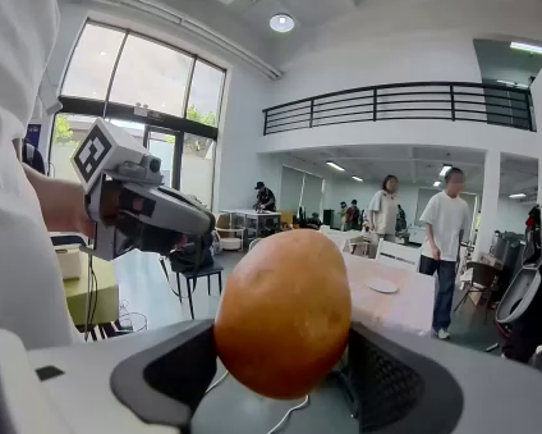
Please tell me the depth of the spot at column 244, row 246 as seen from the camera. 13.6 feet
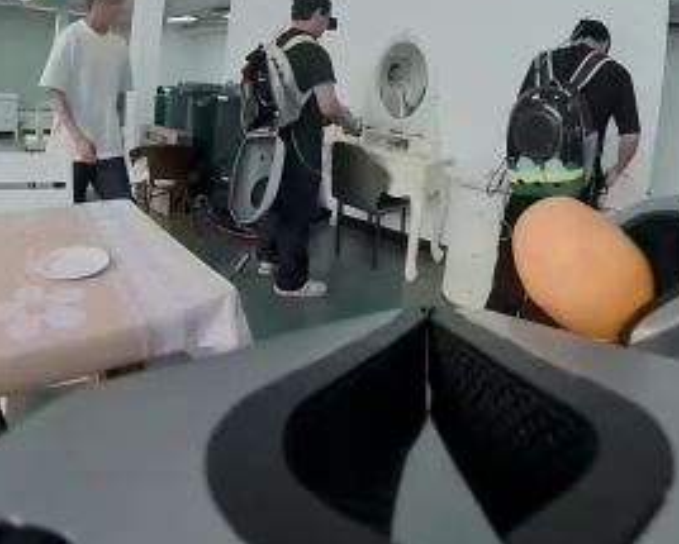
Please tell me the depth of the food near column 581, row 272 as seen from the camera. 0.6 feet
